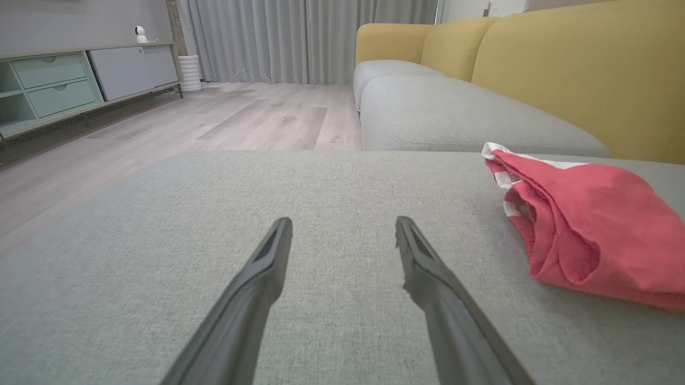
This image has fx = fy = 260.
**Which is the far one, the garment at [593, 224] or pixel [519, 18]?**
Pixel [519, 18].

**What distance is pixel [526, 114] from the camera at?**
Around 27.7 inches.

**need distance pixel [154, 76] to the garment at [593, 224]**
Around 112.1 inches.

